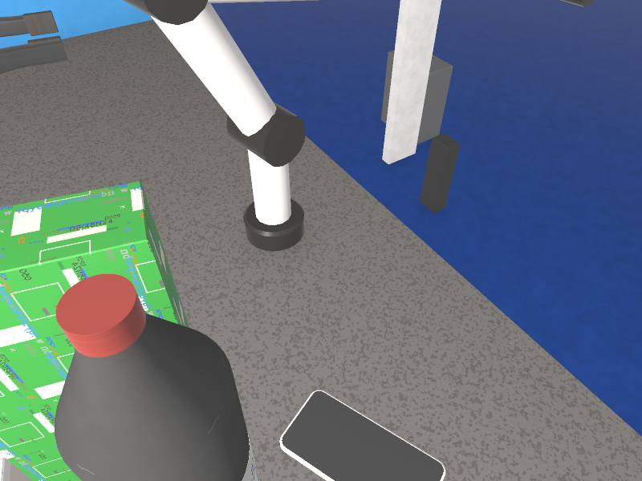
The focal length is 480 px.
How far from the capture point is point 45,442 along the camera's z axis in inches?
14.27

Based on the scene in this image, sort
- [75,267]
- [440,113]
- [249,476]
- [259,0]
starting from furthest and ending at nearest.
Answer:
[440,113], [259,0], [249,476], [75,267]

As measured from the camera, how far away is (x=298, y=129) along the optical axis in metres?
0.534

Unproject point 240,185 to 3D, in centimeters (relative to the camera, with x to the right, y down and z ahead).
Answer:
(-12.2, -8.3, 73.2)

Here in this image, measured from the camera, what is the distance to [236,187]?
2.389 feet

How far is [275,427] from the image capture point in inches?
18.55

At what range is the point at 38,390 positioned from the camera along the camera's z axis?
0.318 meters

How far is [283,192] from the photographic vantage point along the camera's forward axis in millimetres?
592

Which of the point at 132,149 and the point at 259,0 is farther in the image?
the point at 132,149

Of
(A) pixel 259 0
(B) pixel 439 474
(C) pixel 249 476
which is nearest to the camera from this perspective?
(C) pixel 249 476

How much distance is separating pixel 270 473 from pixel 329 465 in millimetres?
54

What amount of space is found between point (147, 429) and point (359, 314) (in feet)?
1.235

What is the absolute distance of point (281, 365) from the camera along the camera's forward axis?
51.9 cm

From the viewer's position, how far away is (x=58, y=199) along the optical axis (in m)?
0.286

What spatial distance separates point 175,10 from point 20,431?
327 millimetres

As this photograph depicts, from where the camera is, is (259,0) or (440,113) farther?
(440,113)

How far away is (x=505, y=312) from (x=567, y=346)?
0.218 metres

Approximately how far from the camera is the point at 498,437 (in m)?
0.465

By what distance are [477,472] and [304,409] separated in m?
0.170

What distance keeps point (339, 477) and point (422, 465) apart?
0.249 ft

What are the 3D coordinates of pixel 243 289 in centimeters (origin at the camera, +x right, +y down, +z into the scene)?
(-9.5, 5.9, 59.2)

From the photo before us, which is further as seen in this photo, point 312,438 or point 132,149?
point 132,149

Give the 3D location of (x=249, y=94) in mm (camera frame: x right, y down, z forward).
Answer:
(-69, -142, 473)
